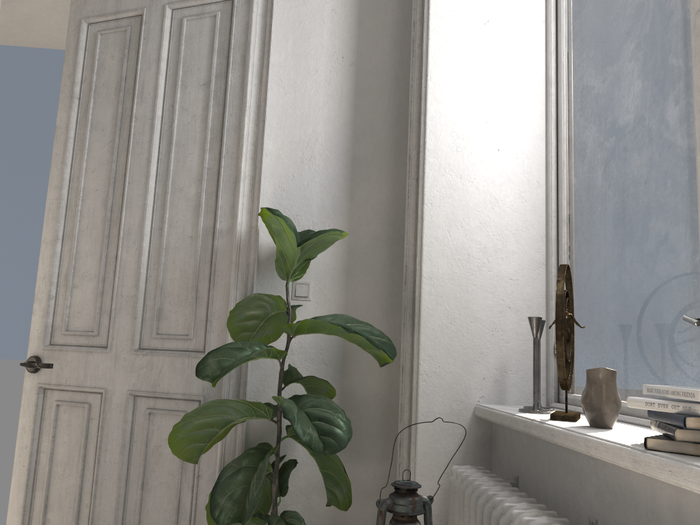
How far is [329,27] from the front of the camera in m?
2.68

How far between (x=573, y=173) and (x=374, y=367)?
107cm

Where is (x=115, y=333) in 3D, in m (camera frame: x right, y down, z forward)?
(-1.02, 0.29, 2.64)

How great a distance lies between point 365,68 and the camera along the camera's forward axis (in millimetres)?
2660

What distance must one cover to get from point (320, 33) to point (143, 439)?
6.22 ft

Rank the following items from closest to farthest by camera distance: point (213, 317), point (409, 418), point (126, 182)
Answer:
point (409, 418)
point (213, 317)
point (126, 182)

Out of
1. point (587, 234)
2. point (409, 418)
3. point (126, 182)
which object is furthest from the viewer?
point (126, 182)

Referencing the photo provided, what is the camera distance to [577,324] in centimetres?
168

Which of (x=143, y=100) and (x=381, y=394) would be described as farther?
(x=143, y=100)

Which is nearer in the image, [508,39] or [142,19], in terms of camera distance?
[508,39]

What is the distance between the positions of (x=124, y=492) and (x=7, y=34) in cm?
267

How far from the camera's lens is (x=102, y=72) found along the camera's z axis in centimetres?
293

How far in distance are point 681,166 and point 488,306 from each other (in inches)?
33.0

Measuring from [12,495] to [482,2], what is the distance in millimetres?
2880

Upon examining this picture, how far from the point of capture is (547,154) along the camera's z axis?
2.27 metres

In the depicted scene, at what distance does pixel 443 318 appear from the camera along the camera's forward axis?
2155 mm

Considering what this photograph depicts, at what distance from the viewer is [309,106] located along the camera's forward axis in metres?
2.62

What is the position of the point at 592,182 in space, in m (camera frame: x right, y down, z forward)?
(0.79, -0.28, 1.99)

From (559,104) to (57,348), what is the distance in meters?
2.36

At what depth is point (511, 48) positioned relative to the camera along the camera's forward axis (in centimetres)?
232

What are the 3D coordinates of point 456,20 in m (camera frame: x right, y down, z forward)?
(0.41, -0.95, 2.33)

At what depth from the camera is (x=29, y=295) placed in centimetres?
4001
